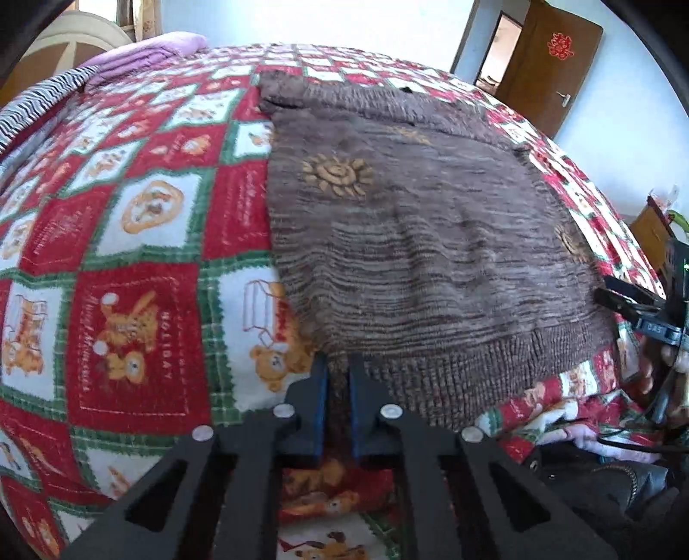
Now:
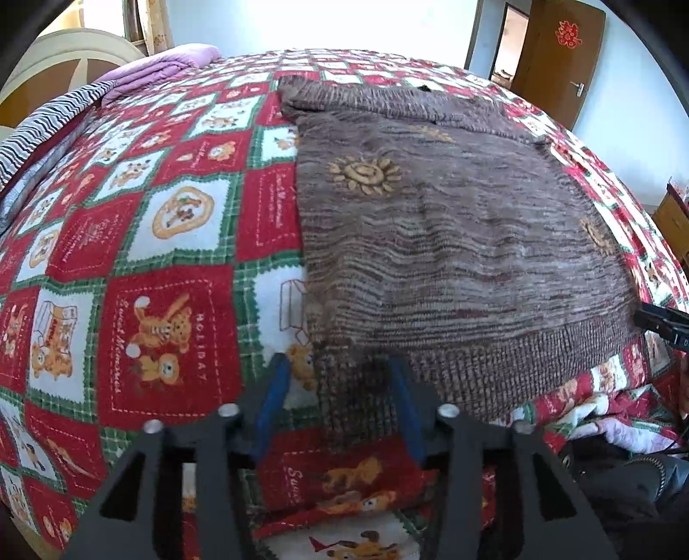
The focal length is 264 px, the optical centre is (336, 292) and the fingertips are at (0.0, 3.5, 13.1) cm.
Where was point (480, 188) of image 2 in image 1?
[454, 192]
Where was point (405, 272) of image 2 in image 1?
[382, 279]
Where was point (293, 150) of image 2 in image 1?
[267, 147]
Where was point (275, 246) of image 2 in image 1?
[241, 245]
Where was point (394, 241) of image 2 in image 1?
[365, 244]
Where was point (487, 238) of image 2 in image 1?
[459, 242]
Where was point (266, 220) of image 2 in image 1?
[234, 218]
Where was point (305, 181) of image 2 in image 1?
[275, 179]
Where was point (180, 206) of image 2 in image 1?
[149, 200]
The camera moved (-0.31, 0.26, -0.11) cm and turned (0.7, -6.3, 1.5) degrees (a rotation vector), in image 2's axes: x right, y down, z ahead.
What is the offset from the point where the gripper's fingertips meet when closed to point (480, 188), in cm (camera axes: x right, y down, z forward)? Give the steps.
In image 1: (454, 192)
Lens distortion: too large to triangulate
Estimated depth ≈ 19.0 cm
Right of the camera ≈ 12.5 cm
Down from the camera ≈ -9.0 cm
From the fingertips = (right, down, depth) - fingertips = (12.5, -9.0, 19.0) - (0.0, 3.5, 13.1) = (12.5, -12.5, 5.9) cm
Between the fingers? no
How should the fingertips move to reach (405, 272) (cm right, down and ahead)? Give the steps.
In image 1: (382, 279)
Lens distortion: small
Corrected for the turn = (382, 279) rotated by (-0.7, 6.3, -1.5) degrees = (412, 280)
Shift in y = 280 - 272 = 8 px, too small to triangulate
Estimated depth ≈ 14.1 cm
Right of the camera = (x - centre x) * depth / focal length = (405 - 336) * 14.1 / 264 = 3.7 cm
Down from the camera = (y - centre y) * depth / focal length = (272 - 292) * 14.1 / 264 = -1.1 cm
From the fingertips = (right, down, depth) - fingertips = (3.7, -1.1, 14.1) - (0.0, 3.5, 13.1) = (3.7, -4.6, 1.0) cm
Between the fingers? no
